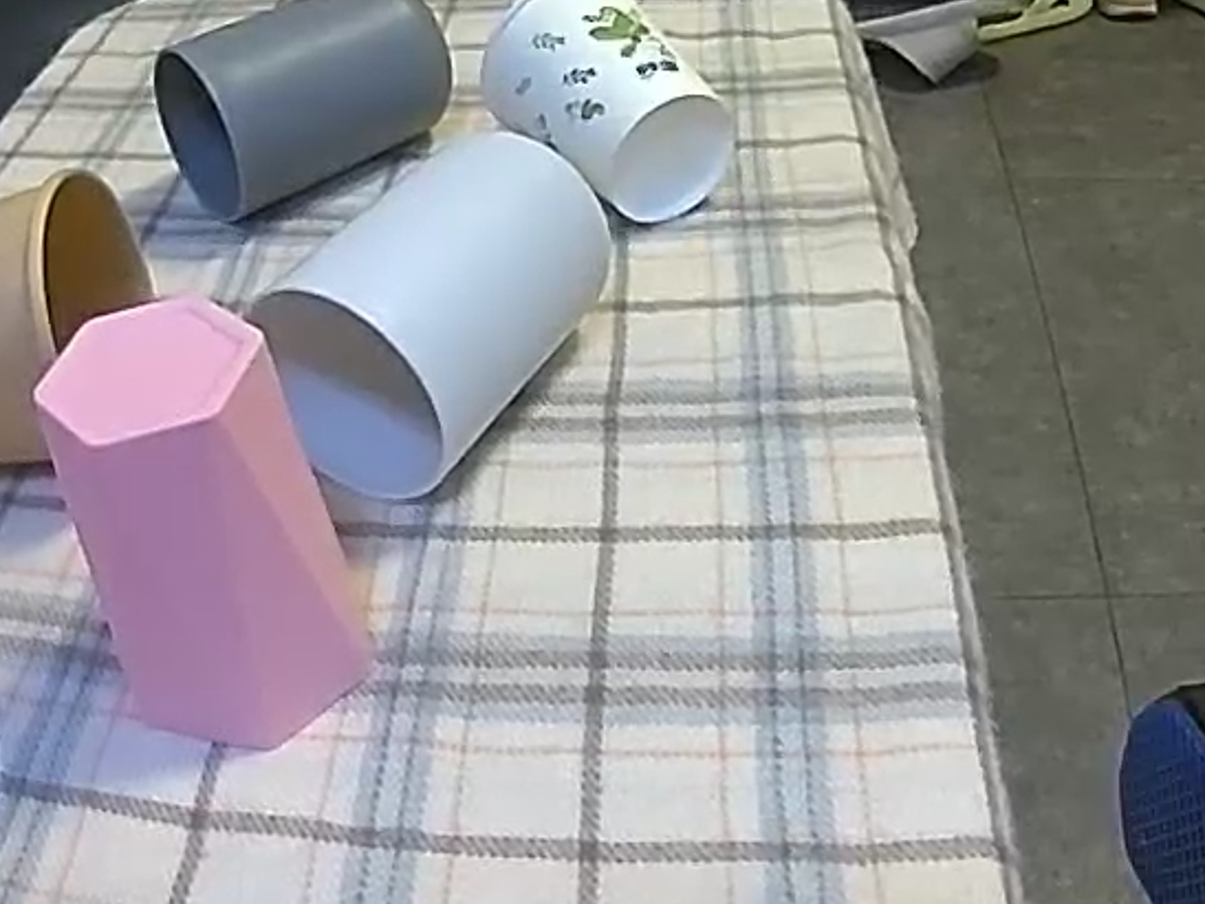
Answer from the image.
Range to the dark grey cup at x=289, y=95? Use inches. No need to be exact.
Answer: 19
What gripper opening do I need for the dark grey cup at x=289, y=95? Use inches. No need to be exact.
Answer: 3
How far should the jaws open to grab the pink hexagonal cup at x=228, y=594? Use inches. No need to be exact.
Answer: 2
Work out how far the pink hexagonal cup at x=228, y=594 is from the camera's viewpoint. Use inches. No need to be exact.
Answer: 11
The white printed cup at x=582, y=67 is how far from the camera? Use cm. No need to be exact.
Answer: 47
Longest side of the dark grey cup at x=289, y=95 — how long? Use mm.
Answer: 118
